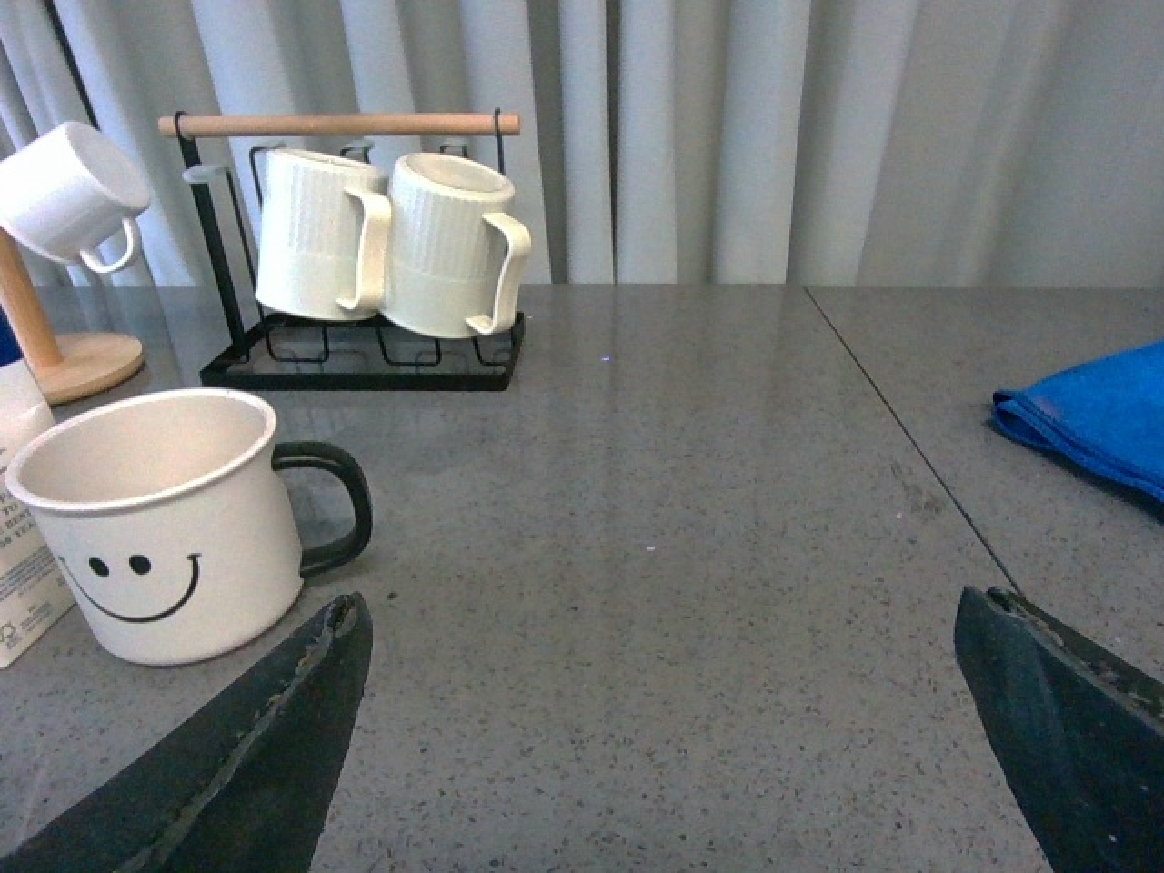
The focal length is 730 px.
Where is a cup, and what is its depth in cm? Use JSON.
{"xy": [153, 522], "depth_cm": 25.1}
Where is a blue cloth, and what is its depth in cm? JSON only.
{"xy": [1090, 419], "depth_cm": 42.1}
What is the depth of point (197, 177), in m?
0.44
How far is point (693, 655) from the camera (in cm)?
29.8
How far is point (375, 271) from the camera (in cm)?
45.3
